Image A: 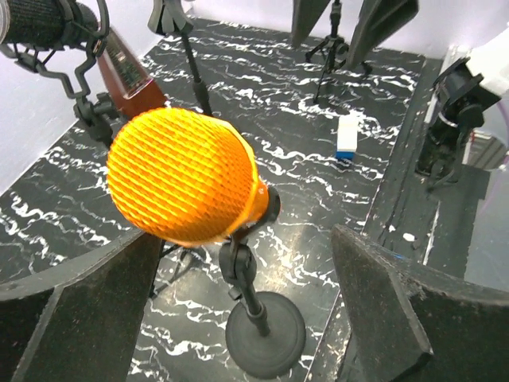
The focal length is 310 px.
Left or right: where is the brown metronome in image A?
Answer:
left
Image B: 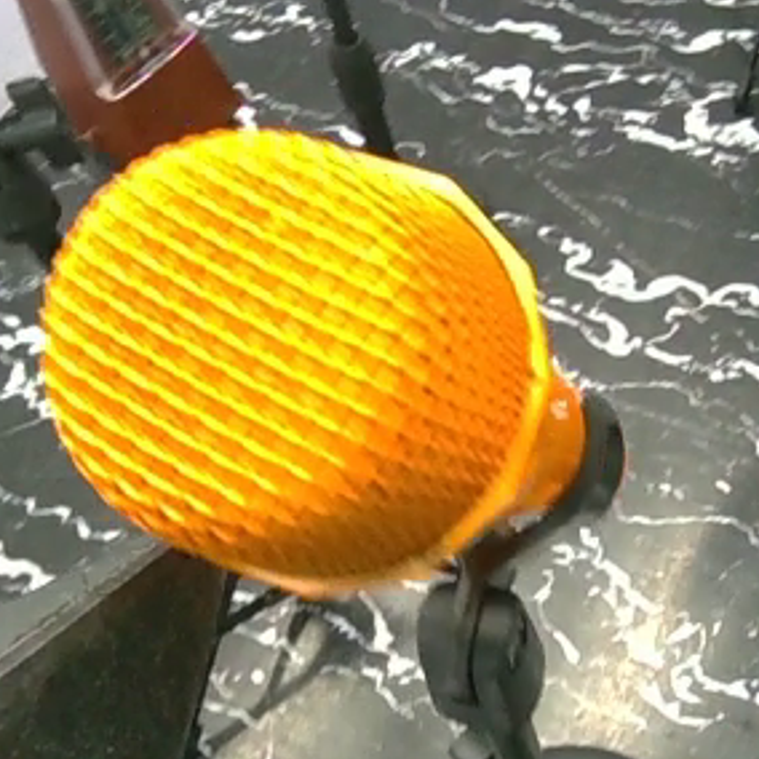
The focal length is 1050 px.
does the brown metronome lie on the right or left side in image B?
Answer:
left
